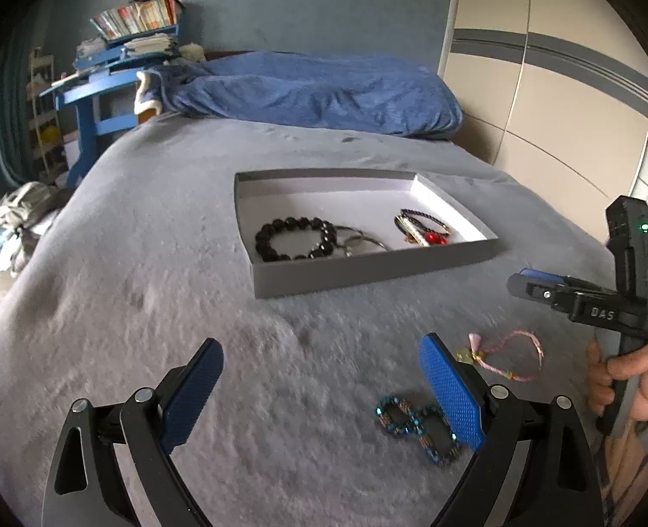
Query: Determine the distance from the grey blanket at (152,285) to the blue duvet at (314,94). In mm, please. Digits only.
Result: 965
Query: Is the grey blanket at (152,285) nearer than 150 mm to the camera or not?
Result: No
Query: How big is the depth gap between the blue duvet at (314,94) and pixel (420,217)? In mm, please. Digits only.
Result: 513
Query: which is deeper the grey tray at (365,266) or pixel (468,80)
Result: pixel (468,80)
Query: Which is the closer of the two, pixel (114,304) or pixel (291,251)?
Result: pixel (114,304)
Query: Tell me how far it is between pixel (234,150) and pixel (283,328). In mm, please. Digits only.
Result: 462
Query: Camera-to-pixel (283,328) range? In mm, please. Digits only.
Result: 185
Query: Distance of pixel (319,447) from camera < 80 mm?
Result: No
